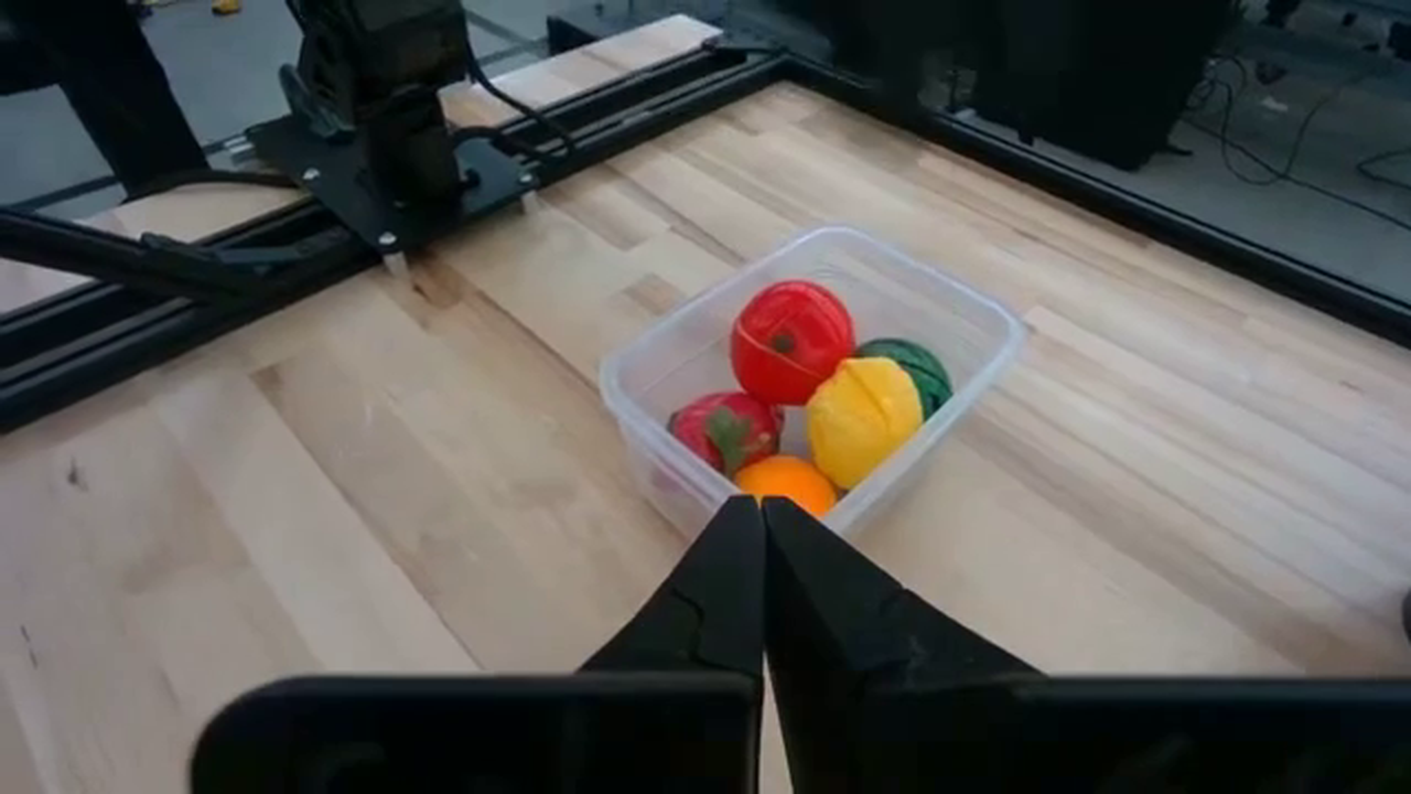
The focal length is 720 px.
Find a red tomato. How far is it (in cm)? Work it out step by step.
Location: (790, 334)
Edges: (744, 388), (831, 294)
Span in pixels = √((831 - 744)² + (388 - 294)²) = 128 px
True span ≈ 5.9 cm
Depth = focal length · true span / span in pixels = 720 · 5.9 / 128 = 33.2 cm
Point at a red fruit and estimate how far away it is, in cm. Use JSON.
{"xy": [728, 426], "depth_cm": 29.9}
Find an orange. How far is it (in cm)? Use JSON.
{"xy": [781, 475], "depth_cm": 30.2}
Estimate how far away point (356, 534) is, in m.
0.34
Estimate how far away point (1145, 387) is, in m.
0.42
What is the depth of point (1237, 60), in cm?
258.6
